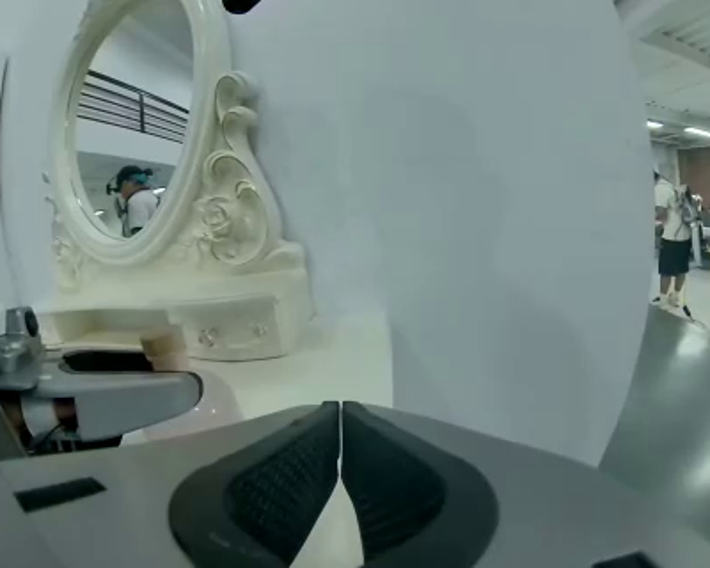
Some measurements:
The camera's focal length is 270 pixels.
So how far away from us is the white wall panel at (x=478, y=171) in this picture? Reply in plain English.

The camera sees the white wall panel at (x=478, y=171) at a depth of 37 cm.

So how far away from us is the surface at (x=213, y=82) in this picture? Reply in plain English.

The camera sees the surface at (x=213, y=82) at a depth of 33 cm.

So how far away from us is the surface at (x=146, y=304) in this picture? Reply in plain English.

The camera sees the surface at (x=146, y=304) at a depth of 32 cm.

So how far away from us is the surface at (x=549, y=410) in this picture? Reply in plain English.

The camera sees the surface at (x=549, y=410) at a depth of 44 cm.

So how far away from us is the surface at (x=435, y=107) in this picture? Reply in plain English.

The camera sees the surface at (x=435, y=107) at a depth of 35 cm.

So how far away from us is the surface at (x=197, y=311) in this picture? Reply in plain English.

The camera sees the surface at (x=197, y=311) at a depth of 30 cm.

